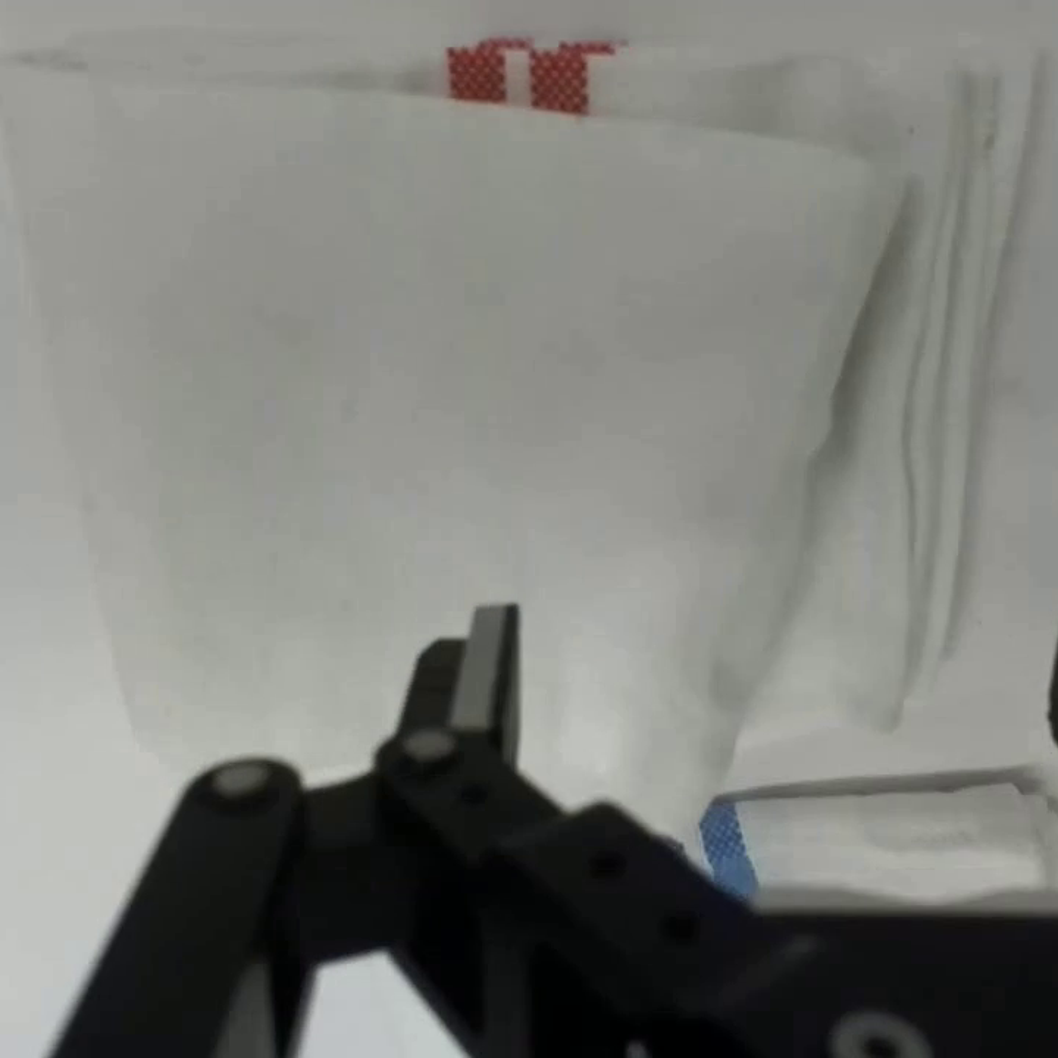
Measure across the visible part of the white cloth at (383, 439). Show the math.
True span ≈ 16.1 cm
Endpoints: (58, 397), (802, 494)
Apparent span = √((802 - 58)² + (494 - 397)²) = 750 px
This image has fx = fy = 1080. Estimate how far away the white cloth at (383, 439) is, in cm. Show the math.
Distance from the camera = focal length × true span / apparent span = 1080 × 16.1 / 750 = 23.2 cm
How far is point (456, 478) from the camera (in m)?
0.24
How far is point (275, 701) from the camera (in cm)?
27.1
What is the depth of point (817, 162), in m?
0.19
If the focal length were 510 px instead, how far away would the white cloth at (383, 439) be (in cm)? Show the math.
Distance from the camera = focal length × true span / apparent span = 510 × 16.1 / 750 = 10.9 cm
